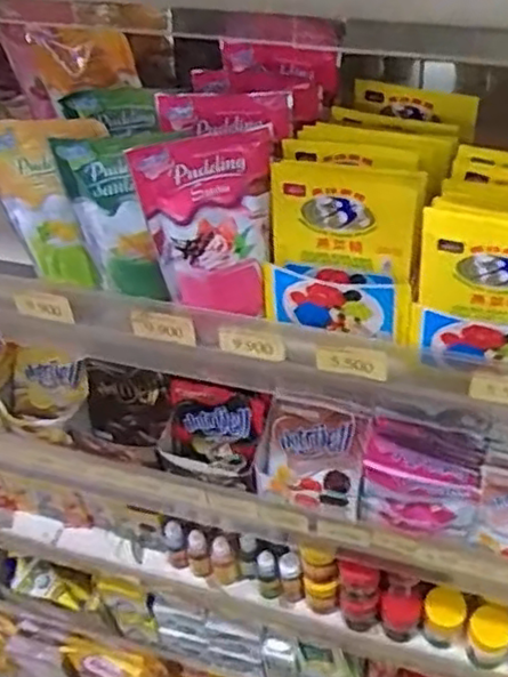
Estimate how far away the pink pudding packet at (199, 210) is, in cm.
54.6
